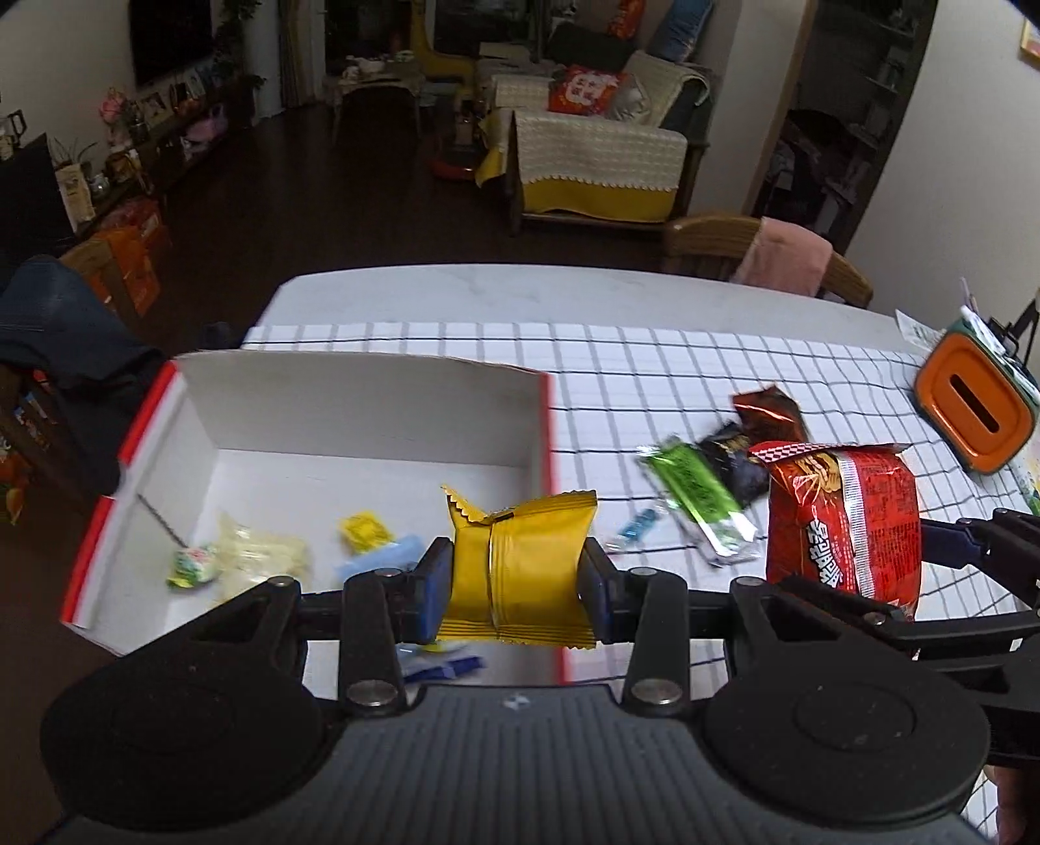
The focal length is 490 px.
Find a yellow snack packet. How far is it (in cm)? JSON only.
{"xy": [514, 582], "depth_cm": 13.7}
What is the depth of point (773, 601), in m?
0.084
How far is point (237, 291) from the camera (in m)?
1.643
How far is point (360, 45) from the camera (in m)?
3.187
